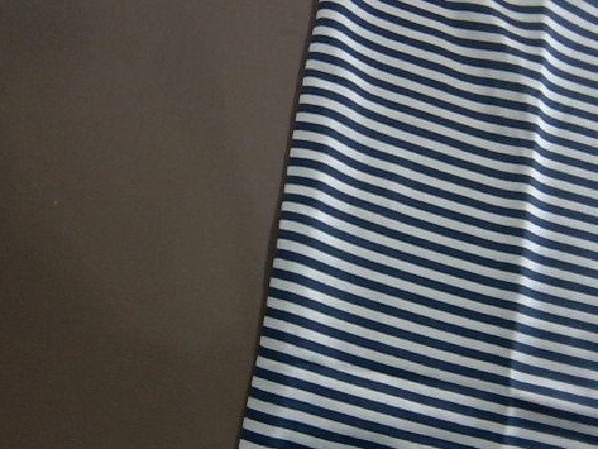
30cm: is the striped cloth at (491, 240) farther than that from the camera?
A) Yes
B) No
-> B
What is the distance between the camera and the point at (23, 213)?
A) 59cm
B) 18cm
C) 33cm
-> B
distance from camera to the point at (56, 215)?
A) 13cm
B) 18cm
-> B
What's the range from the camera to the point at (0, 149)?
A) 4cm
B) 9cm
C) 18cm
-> C
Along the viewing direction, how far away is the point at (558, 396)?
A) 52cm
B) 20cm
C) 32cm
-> B
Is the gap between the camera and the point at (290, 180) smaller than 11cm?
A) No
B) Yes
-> A
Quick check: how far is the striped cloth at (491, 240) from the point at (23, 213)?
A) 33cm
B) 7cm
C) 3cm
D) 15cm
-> D
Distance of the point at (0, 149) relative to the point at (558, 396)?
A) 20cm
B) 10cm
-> A
